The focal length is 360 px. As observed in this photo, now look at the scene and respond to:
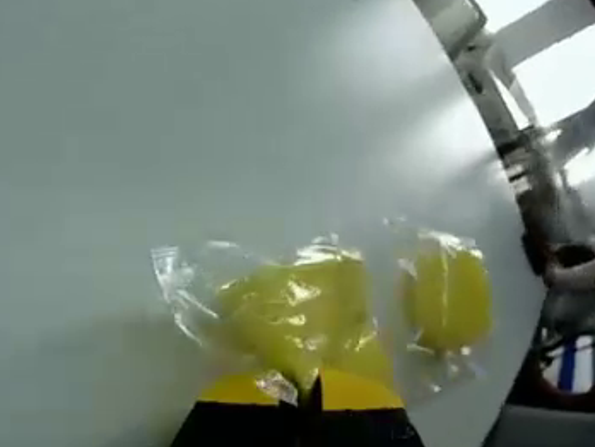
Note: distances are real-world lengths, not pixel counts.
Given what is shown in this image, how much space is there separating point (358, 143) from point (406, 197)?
0.07m

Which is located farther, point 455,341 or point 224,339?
point 455,341

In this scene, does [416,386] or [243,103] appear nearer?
[243,103]

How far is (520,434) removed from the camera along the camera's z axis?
0.27 m

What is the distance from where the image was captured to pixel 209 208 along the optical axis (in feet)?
0.54

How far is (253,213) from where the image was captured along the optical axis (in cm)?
18.2

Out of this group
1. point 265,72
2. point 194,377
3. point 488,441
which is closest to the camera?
point 194,377

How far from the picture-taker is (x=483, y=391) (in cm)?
31.1

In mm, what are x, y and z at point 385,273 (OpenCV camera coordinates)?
(61, 35, 246)

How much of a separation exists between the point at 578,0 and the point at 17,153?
4.67 metres

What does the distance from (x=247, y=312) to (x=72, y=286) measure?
0.07 metres

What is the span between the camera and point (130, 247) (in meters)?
0.13

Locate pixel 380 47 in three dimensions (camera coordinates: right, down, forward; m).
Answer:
(0.103, -0.216, 0.402)

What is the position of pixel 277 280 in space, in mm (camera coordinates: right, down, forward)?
(-6, 18, 113)

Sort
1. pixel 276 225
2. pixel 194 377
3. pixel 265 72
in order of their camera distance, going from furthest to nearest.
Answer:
1. pixel 265 72
2. pixel 276 225
3. pixel 194 377

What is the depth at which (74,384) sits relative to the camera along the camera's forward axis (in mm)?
99

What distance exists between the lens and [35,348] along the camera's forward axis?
93 mm

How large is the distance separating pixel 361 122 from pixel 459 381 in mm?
245

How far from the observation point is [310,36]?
28.5 centimetres

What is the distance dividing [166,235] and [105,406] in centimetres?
7.4

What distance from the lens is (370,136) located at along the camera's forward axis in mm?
296

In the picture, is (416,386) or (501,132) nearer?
(416,386)

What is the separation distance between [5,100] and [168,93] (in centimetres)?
8.3
